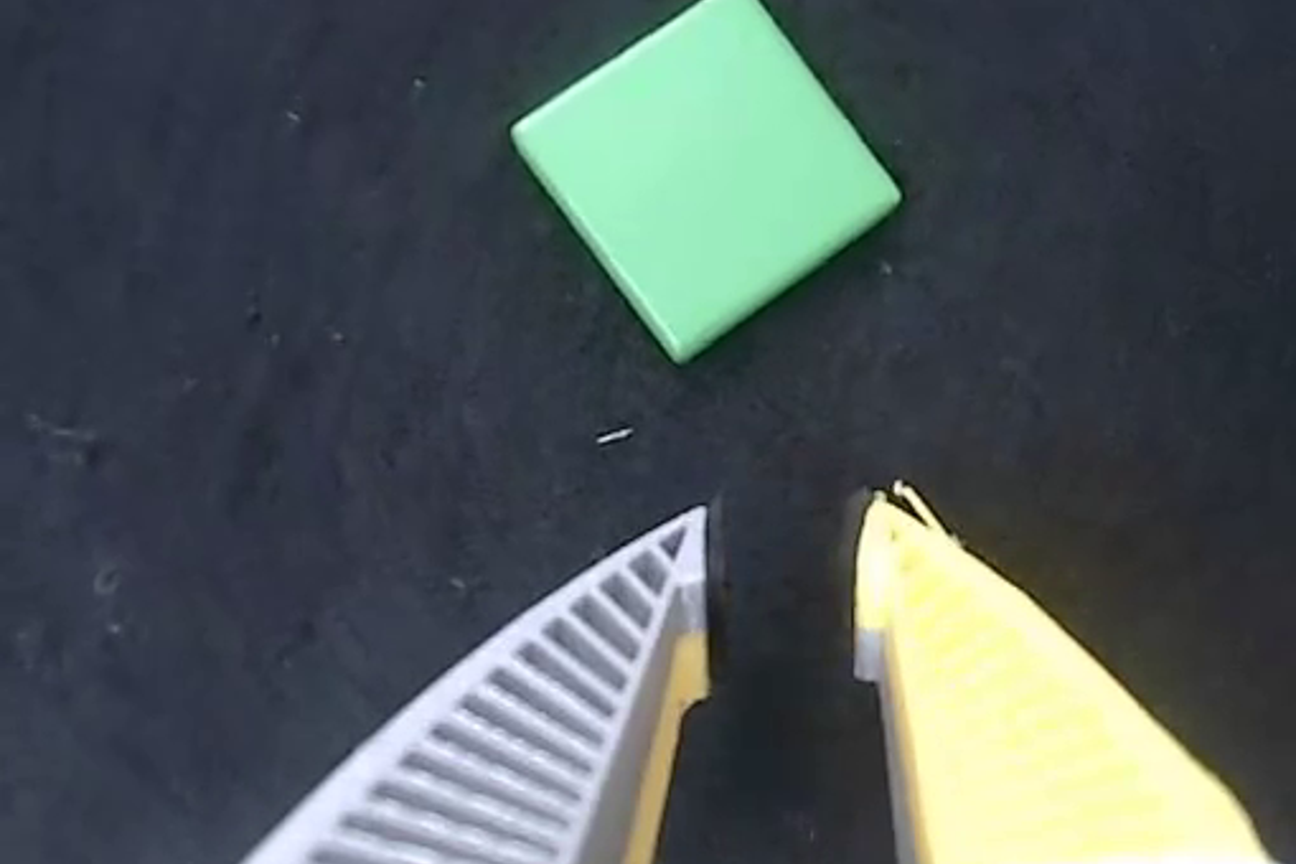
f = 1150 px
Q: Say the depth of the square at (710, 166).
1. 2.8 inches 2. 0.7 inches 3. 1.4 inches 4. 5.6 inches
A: 4.
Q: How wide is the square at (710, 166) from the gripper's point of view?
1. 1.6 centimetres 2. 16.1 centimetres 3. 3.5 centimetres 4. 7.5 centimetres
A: 3.
